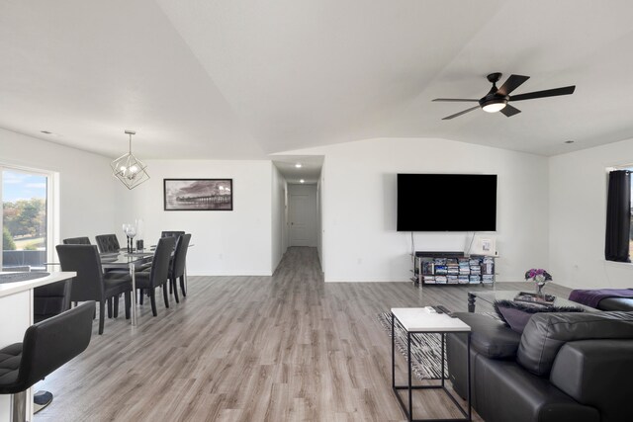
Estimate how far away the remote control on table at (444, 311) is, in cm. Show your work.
Opposite edges: (432, 306), (454, 314)
Real size: about 16.4 cm
Size in pixels = sqrt((454 - 432)^2 + (314 - 306)^2) = 23 px
Focal length: about 300 px
Depth = focal length * real size / size in pixels = 300 * 16.4 / 23 = 213.9 cm
